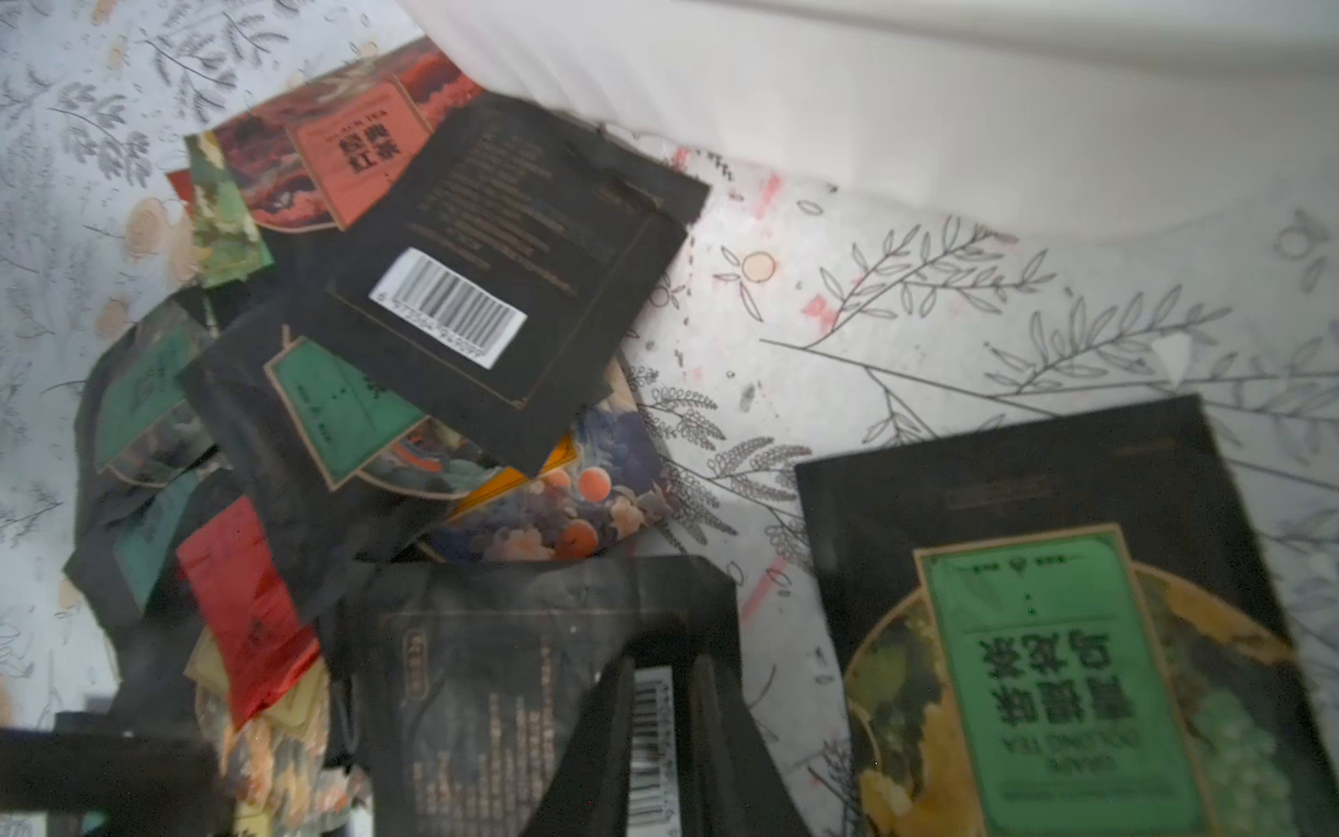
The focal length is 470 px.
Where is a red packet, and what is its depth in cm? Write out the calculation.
Position in the image: (267, 643)
Opposite edges: (219, 514), (281, 698)
Size in pixels = √((281 - 219)² + (698 - 514)²) = 194 px
Actual size ≈ 5.3 cm
Distance from the camera = focal length × actual size / size in pixels = 470 × 5.3 / 194 = 12.8 cm
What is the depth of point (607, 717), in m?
0.08
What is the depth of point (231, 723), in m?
0.14
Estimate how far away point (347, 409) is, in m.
0.12
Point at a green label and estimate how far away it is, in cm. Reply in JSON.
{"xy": [1076, 742], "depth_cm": 8.7}
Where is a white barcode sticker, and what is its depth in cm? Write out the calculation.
Position in the image: (420, 289)
Opposite edges: (387, 270), (508, 343)
Size in pixels = √((508 - 387)² + (343 - 270)²) = 141 px
Actual size ≈ 3.7 cm
Distance from the camera = focal length × actual size / size in pixels = 470 × 3.7 / 141 = 12.3 cm
